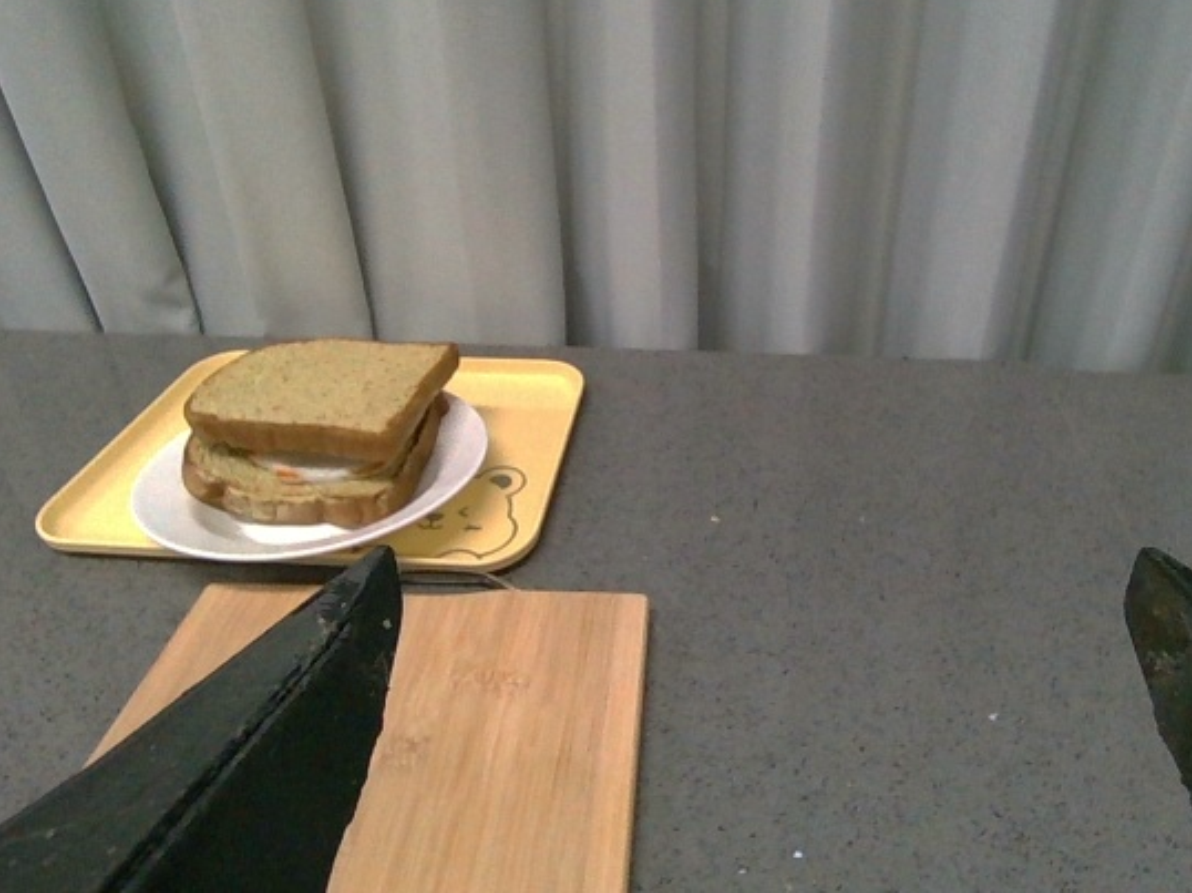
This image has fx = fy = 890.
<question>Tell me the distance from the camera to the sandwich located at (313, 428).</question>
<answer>I'd estimate 48.7cm.</answer>
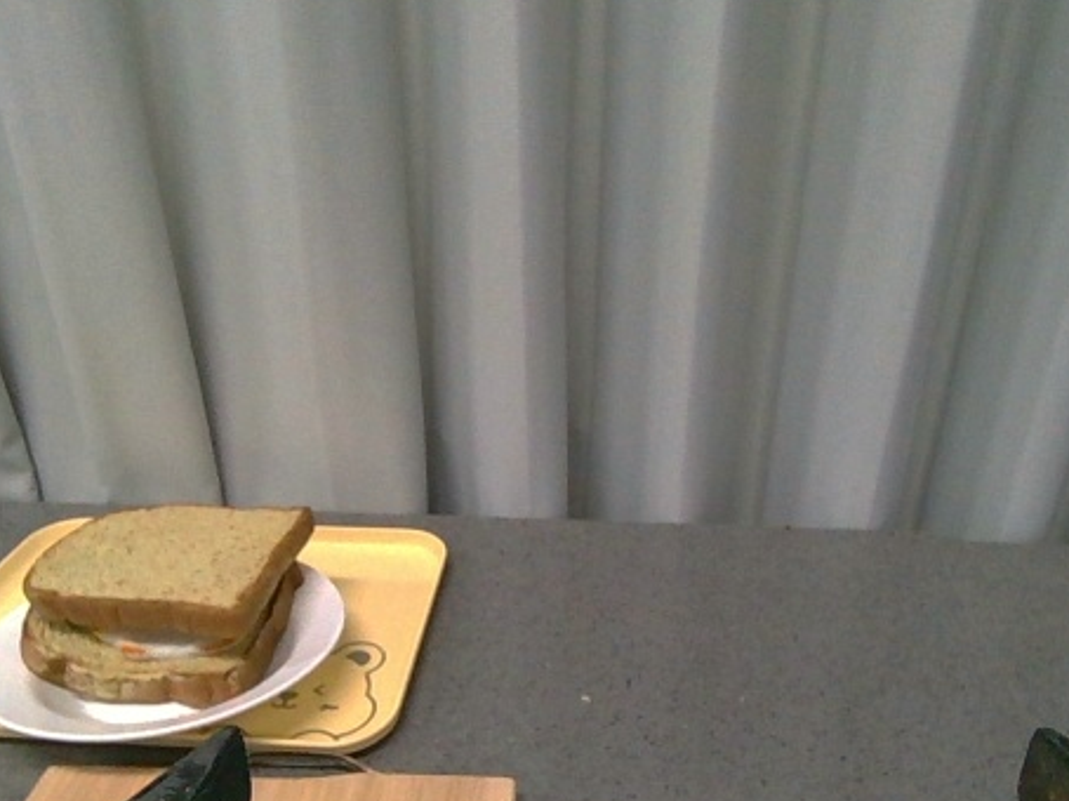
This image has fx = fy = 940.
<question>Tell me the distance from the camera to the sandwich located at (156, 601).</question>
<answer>I'd estimate 48.6cm.</answer>
